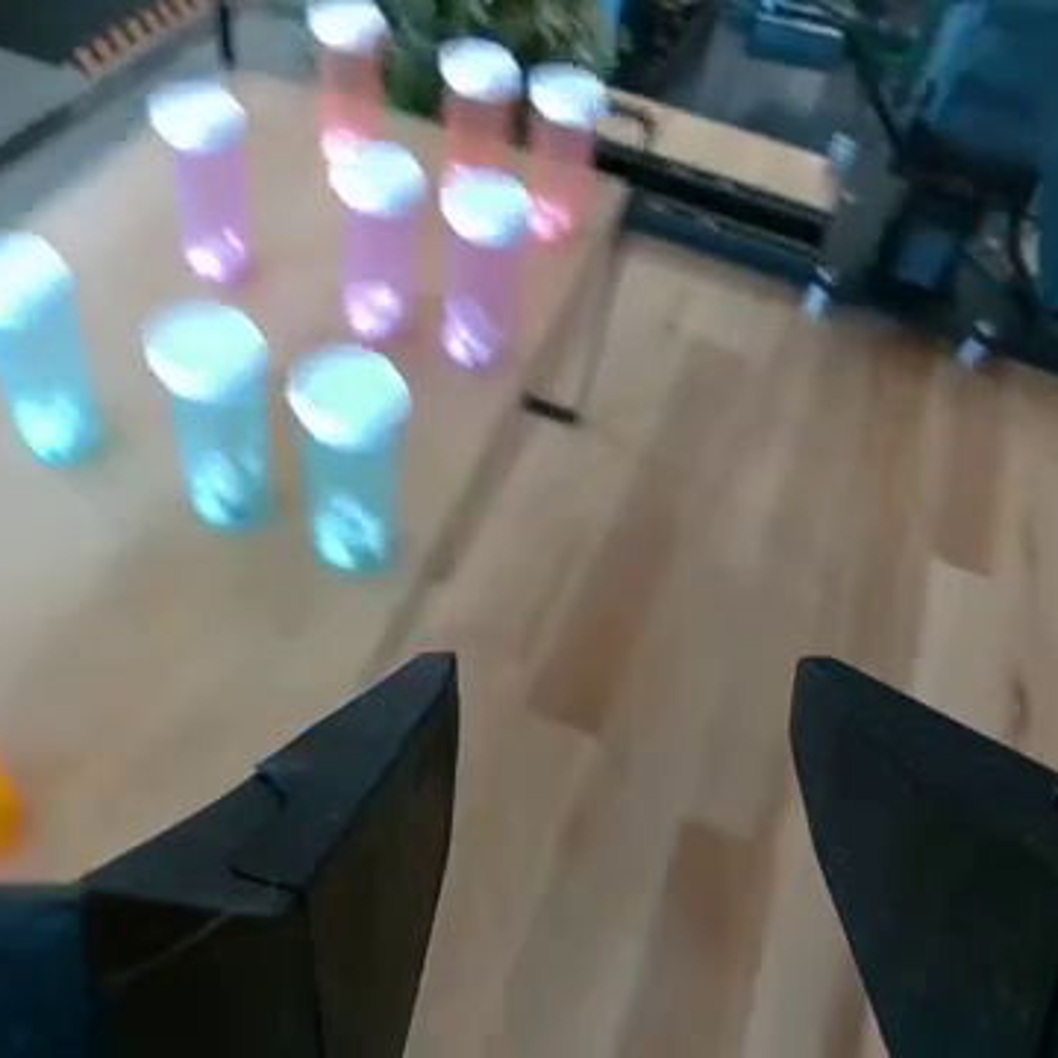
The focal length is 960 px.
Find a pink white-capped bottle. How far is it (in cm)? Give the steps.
Pixel: (201, 121)
Opposite edges: (195, 80), (201, 277)
Apparent size = sqrt((201 - 195)^2 + (277 - 80)^2) = 197 px
Physical size ≈ 6.6 cm
Depth = focal length * physical size / apparent size = 960 * 6.6 / 197 = 32.2 cm
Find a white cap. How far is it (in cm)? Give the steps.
Pixel: (351, 398)
Opposite edges: (303, 427), (389, 366)
Apparent size = sqrt((389 - 303)^2 + (427 - 366)^2) = 105 px
Physical size ≈ 2.7 cm
Depth = focal length * physical size / apparent size = 960 * 2.7 / 105 = 24.7 cm
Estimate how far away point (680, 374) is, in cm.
57.9
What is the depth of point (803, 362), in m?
0.604
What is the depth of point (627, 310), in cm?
61.2
